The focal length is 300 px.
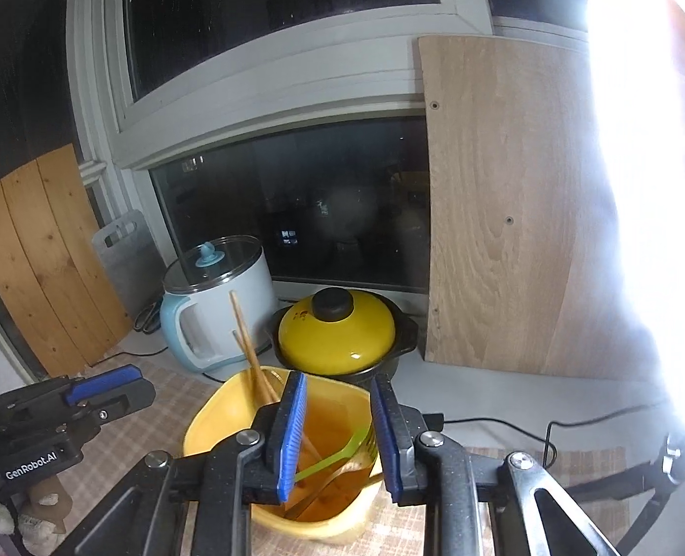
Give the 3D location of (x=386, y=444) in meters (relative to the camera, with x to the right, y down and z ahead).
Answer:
(0.014, 0.049, 0.080)

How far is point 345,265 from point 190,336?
0.29 metres

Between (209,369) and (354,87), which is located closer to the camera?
(354,87)

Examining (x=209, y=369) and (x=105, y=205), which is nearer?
(x=209, y=369)

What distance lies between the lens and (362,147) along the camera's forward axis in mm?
414

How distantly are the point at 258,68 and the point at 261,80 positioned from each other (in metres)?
0.02

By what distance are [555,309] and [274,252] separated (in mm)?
487

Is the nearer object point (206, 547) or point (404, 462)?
point (206, 547)

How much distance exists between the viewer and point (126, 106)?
43.5cm

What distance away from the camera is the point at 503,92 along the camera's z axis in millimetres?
237

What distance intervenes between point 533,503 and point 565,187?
1.043ft

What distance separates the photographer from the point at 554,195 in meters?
0.26

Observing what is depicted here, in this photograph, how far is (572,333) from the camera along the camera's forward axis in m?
0.30

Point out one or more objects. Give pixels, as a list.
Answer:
- green utensil (325, 463)

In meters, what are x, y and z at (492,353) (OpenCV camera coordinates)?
(0.202, 0.099, 0.364)

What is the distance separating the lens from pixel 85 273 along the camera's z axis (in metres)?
0.46

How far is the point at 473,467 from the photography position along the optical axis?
67 mm

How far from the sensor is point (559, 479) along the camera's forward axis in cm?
21.1
